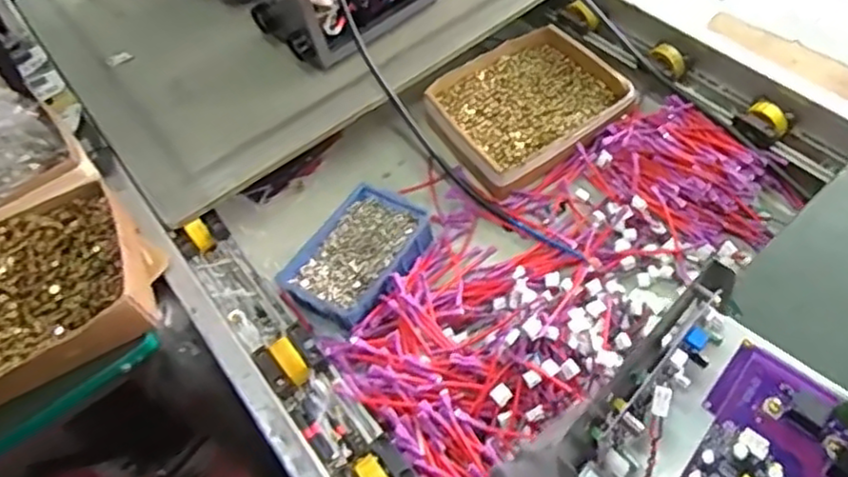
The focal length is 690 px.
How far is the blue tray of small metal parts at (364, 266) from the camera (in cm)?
74.1
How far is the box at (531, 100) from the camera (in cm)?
88.0
